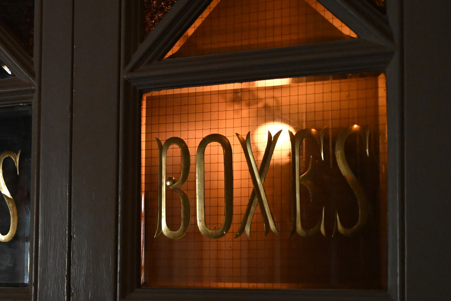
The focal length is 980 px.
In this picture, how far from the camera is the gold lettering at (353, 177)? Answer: About 1.2 metres.
